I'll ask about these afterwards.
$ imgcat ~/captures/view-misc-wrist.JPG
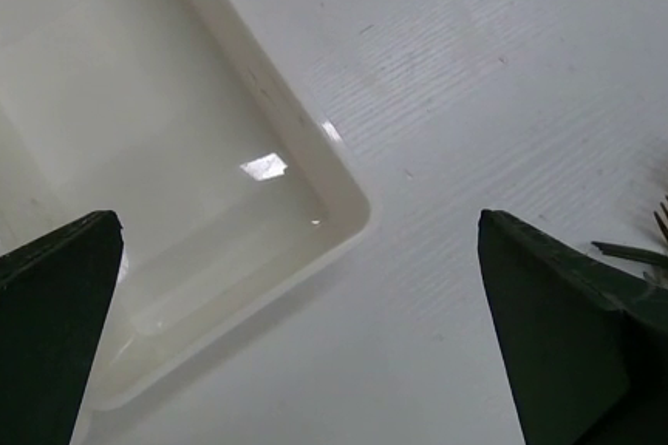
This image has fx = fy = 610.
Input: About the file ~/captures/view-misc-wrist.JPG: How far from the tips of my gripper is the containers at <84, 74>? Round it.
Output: 0.24 meters.
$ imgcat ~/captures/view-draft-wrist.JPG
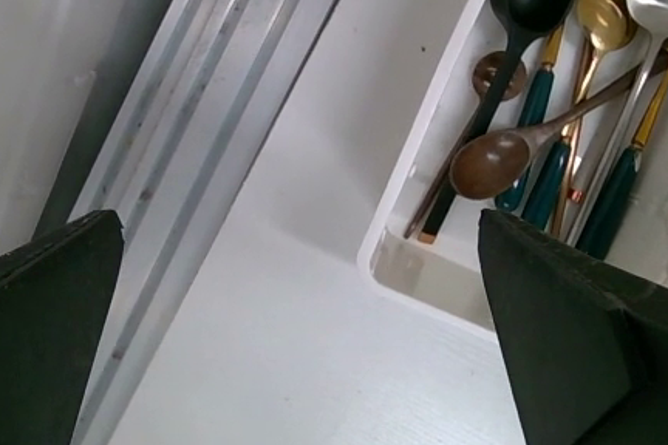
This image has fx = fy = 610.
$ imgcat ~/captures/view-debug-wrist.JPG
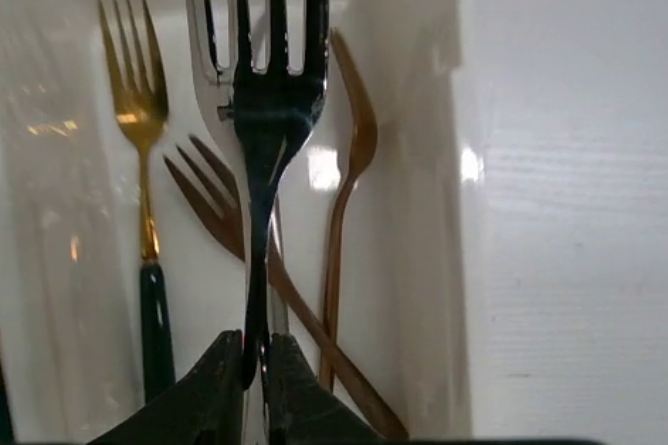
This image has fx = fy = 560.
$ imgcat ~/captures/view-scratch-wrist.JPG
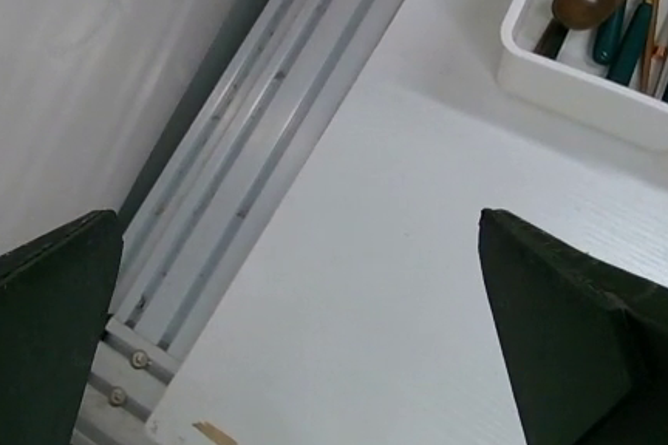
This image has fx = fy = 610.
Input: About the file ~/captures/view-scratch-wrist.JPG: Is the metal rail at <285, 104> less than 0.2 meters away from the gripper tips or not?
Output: No.
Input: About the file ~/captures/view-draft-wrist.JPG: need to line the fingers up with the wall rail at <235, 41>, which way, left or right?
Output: Left.
